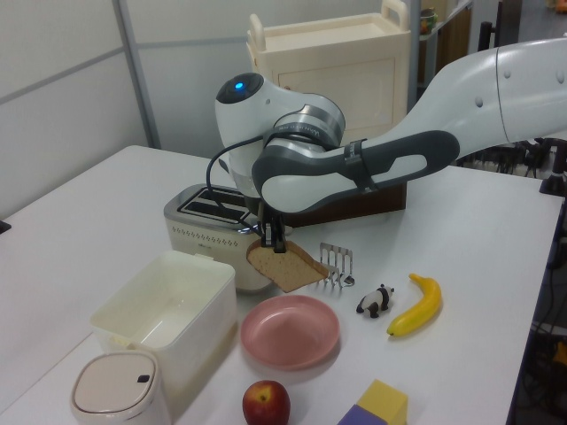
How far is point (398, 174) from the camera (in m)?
0.637
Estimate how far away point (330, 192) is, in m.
0.670
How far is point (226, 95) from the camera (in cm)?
72.2
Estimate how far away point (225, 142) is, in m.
0.767
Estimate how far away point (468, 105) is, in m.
0.596
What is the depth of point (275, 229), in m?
0.899
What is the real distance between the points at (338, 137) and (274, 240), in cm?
23.3
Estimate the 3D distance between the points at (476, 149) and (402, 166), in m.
0.089
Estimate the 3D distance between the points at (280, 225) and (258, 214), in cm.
5.8
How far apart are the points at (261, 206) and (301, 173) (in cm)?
21.0
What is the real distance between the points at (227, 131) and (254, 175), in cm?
8.8
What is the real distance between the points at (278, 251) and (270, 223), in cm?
10.5
